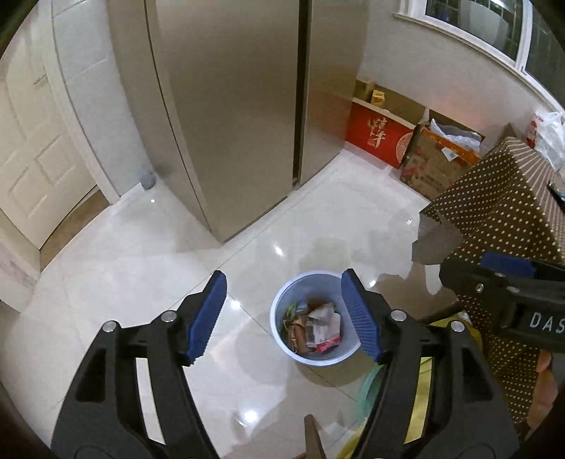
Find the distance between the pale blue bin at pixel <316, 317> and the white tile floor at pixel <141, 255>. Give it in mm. 796
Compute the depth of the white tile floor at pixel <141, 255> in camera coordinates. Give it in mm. 838
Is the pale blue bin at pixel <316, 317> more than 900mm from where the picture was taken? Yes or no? No
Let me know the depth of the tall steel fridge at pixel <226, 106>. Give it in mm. 495
